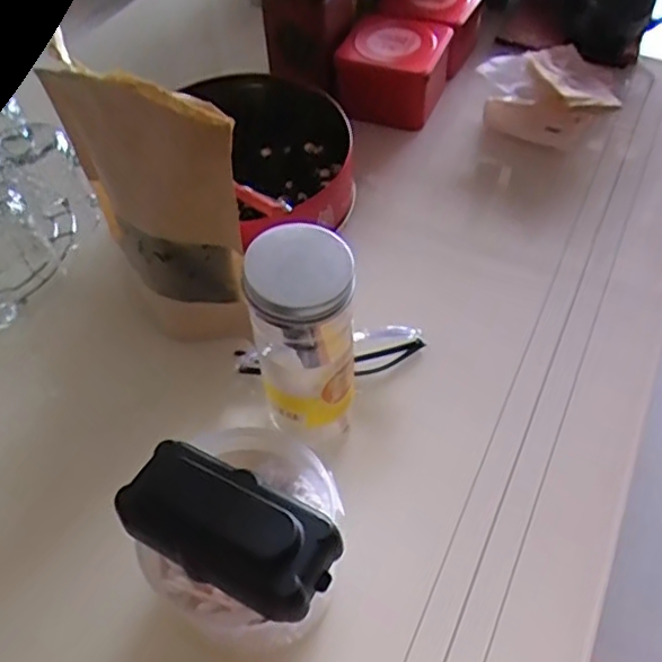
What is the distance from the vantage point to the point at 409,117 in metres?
0.628

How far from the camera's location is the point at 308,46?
0.613 metres

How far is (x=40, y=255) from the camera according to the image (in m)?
0.532

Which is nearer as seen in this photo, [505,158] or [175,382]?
[175,382]

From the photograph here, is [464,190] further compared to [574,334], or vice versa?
[574,334]

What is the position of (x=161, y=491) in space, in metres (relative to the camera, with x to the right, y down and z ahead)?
(-0.080, 0.076, 0.315)

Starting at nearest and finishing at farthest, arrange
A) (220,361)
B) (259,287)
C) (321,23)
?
1. (259,287)
2. (220,361)
3. (321,23)

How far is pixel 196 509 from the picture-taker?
0.310m

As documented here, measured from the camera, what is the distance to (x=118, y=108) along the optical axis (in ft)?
1.204

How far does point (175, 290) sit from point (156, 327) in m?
0.067

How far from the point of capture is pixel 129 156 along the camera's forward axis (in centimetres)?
38.4

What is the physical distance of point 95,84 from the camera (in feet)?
1.209

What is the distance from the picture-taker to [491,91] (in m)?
0.618

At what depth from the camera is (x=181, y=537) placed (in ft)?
1.011

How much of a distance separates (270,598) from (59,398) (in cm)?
31.0

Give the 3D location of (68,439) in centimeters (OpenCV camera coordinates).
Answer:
(-20.9, 8.6, 52.7)

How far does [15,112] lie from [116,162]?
21.3 centimetres

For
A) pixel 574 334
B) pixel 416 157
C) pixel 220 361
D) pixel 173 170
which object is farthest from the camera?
pixel 574 334

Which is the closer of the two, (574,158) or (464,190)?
(574,158)

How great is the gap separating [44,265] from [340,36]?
1.132 ft

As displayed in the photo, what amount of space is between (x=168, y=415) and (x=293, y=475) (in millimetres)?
182

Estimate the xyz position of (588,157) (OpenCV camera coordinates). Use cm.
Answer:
(24.5, -16.5, 62.7)

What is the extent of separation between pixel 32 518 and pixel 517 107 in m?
0.544
